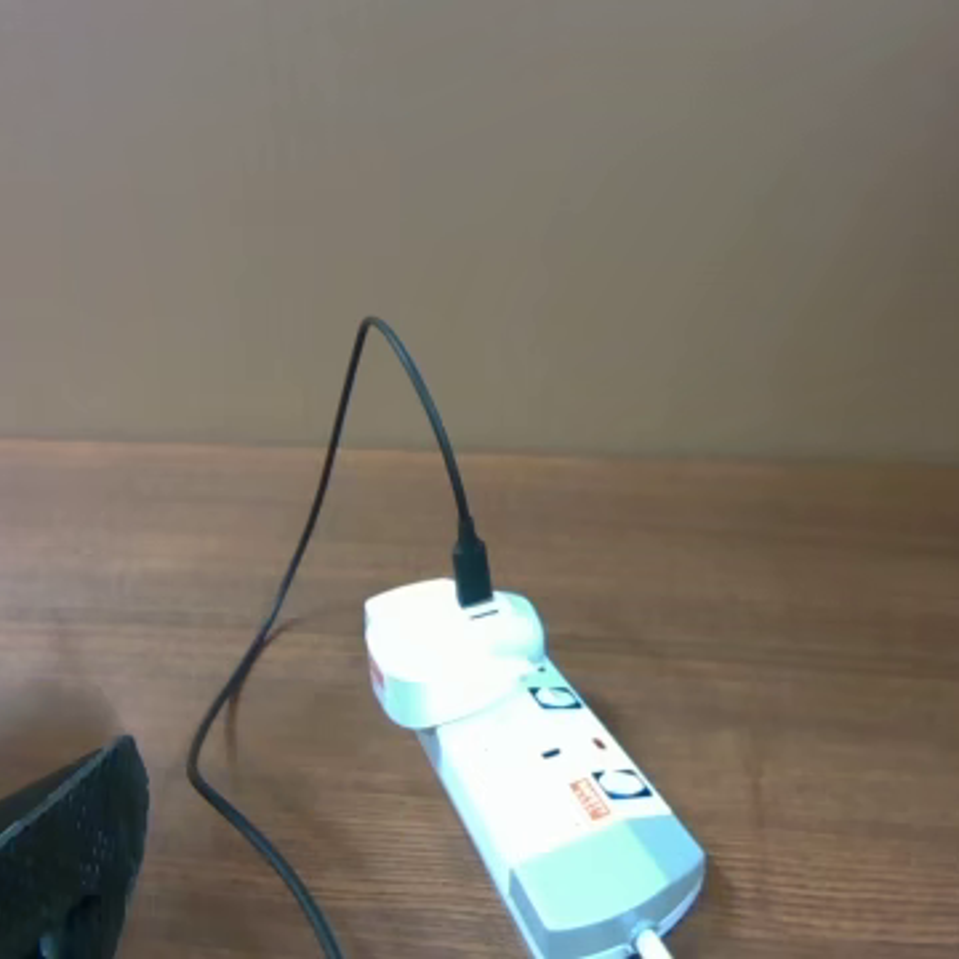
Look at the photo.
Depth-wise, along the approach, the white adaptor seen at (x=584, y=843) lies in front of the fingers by 14.0 cm.
